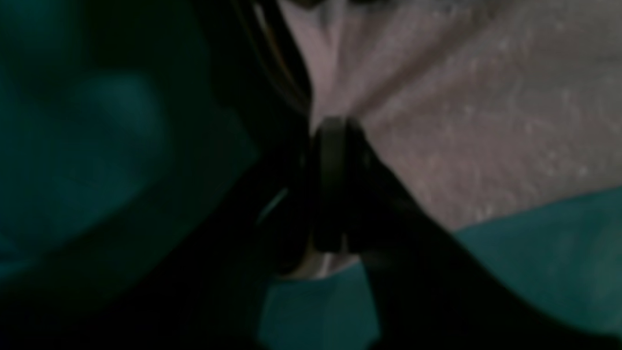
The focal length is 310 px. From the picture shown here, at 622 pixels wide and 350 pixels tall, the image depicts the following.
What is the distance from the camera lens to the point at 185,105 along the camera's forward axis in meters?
0.10

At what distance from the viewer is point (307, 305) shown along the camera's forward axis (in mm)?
123

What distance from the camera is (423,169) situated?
4.94 inches

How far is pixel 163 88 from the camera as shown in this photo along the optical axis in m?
0.10

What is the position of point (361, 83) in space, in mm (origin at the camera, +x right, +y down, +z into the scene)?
(18, -32, 109)

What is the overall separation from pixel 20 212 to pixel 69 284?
0.03 m

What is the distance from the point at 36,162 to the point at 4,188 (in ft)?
0.04

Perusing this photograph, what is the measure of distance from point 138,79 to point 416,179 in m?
0.10

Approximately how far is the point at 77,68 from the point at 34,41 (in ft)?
0.04

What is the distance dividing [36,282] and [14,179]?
36 mm

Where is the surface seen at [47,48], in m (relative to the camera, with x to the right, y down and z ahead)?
(-0.078, -0.038, 0.095)

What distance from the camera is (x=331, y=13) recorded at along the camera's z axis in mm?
101

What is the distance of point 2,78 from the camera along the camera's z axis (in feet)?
0.31

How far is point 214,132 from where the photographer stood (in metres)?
0.10

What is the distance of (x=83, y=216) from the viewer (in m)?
0.11

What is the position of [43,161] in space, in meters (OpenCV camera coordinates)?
(-0.084, -0.004, 0.102)

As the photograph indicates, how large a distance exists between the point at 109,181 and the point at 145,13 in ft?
0.18

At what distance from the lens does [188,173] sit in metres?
0.11
